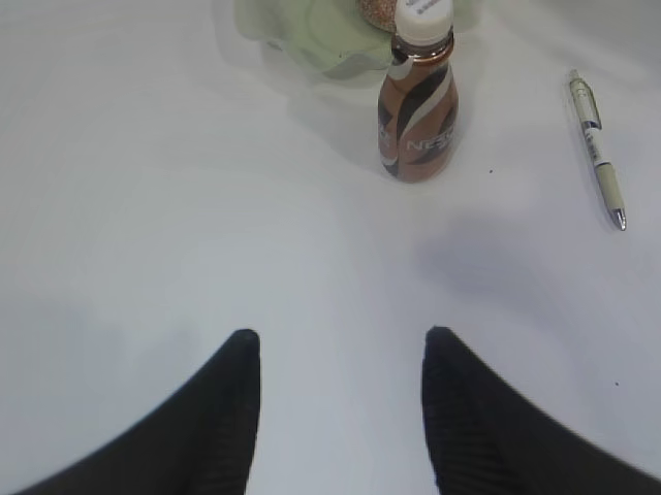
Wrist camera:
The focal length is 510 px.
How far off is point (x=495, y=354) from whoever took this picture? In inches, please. 14.4
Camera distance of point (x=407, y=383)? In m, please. 0.365
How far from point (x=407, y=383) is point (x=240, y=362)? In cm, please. 28.8
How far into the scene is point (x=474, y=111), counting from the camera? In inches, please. 17.4
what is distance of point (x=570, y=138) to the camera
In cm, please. 42.1
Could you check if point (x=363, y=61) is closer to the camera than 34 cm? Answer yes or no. no
